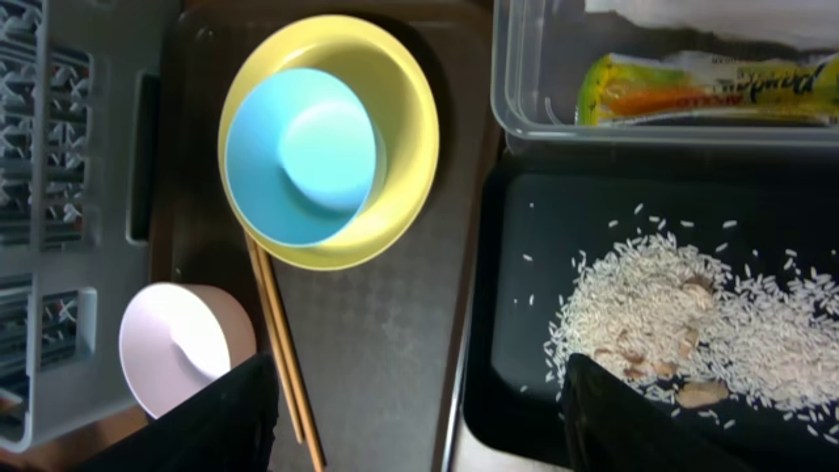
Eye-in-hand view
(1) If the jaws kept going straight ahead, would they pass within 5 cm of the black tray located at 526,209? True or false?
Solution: false
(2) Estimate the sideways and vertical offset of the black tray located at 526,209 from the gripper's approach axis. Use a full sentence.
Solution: The in-plane displacement from the gripper axis to the black tray located at 526,209 amounts to 7.4 cm to the right and 3.3 cm down.
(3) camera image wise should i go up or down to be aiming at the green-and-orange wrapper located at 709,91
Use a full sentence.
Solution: From the wrist cam's viewpoint, getting the tool on the green-and-orange wrapper located at 709,91 means going up.
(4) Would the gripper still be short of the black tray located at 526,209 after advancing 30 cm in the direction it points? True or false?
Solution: false
